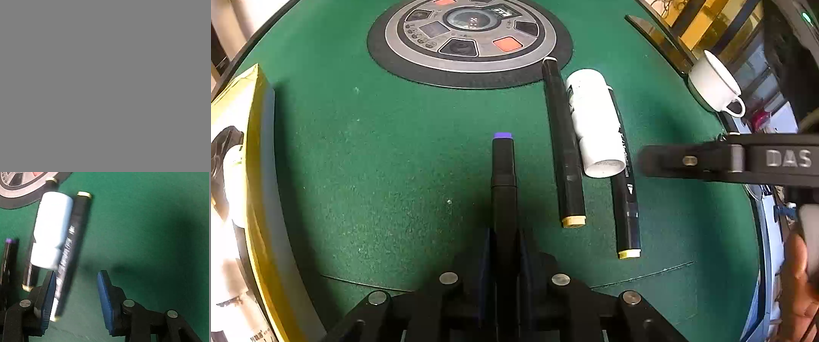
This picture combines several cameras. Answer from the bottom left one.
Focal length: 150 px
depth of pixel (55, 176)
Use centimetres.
17.1cm.

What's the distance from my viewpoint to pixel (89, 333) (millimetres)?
148mm.

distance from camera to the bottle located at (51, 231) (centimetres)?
13.4cm.

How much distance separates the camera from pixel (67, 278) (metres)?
0.150m.

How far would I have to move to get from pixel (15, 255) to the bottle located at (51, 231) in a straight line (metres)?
0.081m.

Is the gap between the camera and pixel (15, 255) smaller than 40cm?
Yes.

